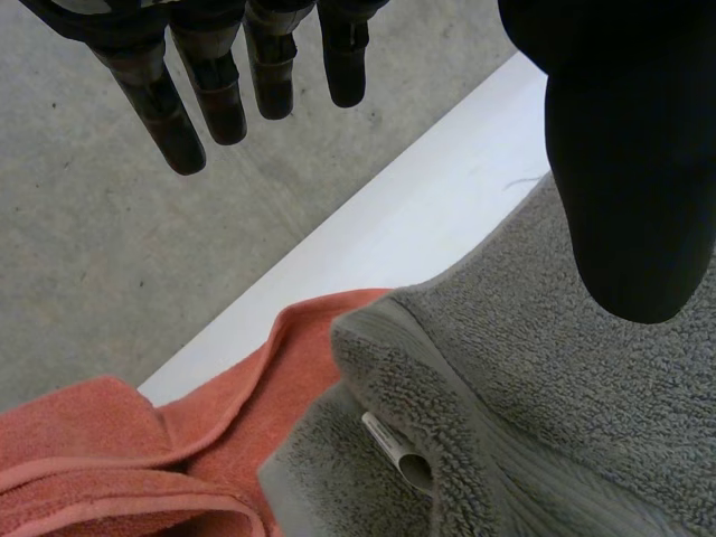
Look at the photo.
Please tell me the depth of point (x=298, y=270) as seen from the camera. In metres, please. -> 0.561 metres
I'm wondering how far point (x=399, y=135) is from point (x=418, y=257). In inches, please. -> 15.6 inches
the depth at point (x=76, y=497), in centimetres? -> 18.7 centimetres
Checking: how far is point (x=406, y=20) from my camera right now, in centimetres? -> 69.8 centimetres
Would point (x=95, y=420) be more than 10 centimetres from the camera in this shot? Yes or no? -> Yes
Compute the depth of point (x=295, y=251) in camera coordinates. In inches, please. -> 25.1 inches
